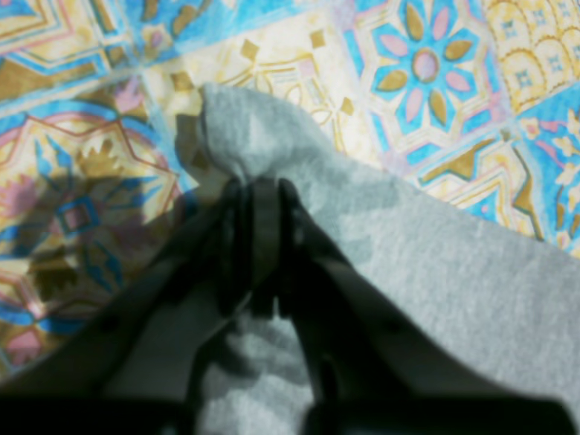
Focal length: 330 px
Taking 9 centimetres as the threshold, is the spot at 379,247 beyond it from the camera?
Yes
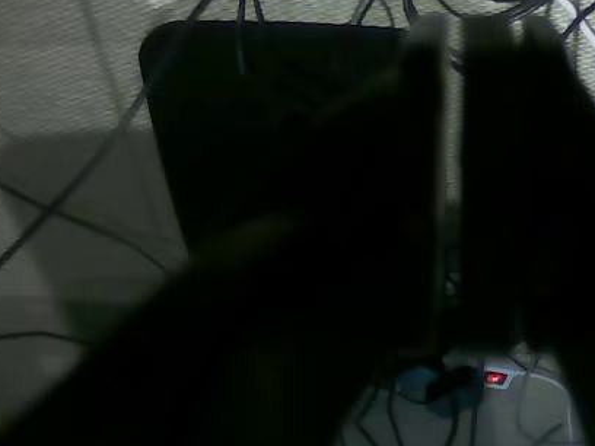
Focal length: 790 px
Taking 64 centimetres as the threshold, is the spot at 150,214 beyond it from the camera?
Yes
